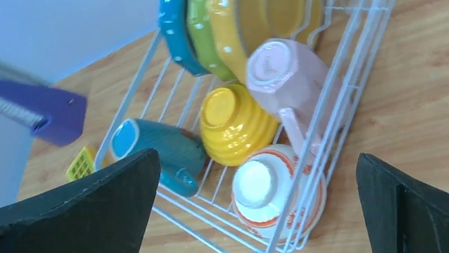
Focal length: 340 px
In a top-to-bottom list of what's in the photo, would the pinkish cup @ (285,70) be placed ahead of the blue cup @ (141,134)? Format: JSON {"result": "yes"}
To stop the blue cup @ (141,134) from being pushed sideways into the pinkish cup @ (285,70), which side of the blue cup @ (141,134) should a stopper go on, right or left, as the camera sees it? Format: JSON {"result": "right"}
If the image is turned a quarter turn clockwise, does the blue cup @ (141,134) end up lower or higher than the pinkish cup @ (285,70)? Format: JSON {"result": "higher"}
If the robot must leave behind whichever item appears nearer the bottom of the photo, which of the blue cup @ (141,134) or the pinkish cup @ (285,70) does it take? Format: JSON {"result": "the pinkish cup"}
